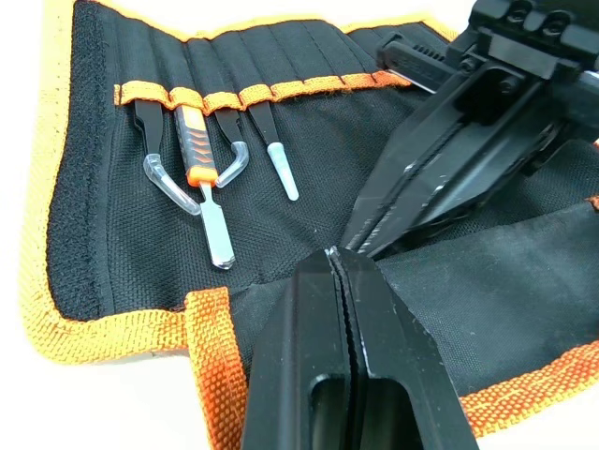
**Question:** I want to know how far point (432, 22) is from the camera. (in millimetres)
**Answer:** Relative to the camera, point (432, 22) sits at a depth of 220 millimetres.

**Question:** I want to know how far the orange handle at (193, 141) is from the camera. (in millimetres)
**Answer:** Relative to the camera, the orange handle at (193, 141) sits at a depth of 131 millimetres.

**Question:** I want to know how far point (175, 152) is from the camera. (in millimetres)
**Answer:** Relative to the camera, point (175, 152) sits at a depth of 131 millimetres.

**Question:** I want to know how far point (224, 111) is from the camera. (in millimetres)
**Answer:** Relative to the camera, point (224, 111) sits at a depth of 149 millimetres.

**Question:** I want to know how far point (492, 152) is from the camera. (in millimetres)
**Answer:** Relative to the camera, point (492, 152) sits at a depth of 116 millimetres.

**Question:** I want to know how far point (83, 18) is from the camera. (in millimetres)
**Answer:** Relative to the camera, point (83, 18) sits at a depth of 164 millimetres.

